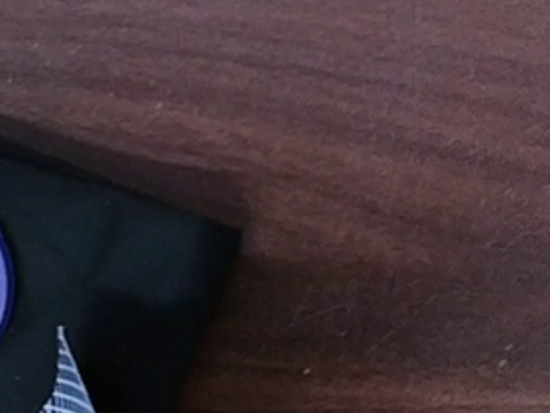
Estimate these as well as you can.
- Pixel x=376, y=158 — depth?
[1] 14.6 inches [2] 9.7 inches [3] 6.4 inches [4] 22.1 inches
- 3
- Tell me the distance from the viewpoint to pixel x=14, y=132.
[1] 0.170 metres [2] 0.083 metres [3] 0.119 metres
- 1
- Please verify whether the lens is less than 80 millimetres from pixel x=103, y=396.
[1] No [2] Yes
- 1
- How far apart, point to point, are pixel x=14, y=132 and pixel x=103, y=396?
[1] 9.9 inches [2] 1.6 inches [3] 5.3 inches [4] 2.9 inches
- 4
